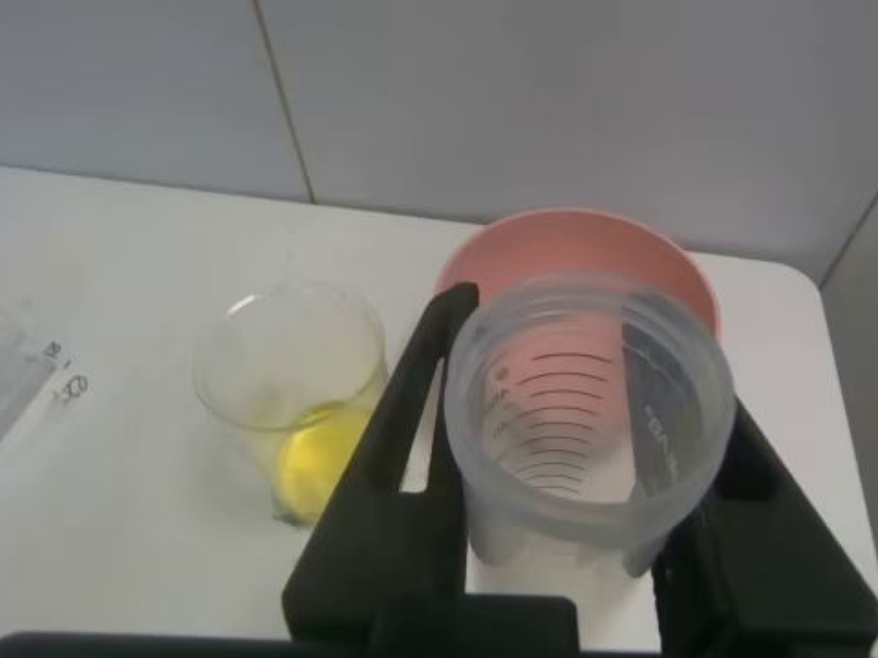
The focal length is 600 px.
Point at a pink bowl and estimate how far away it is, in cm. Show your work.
Pixel: (580, 247)
Edges: (464, 245), (706, 281)
Size in the image = sqrt((706 - 464)^2 + (281 - 245)^2) = 245 px
Real size ≈ 13.7 cm
Distance = focal length * real size / size in the image = 600 * 13.7 / 245 = 33.6 cm
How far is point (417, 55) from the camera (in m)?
0.362
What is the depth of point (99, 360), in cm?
37.4
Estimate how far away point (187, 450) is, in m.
0.337
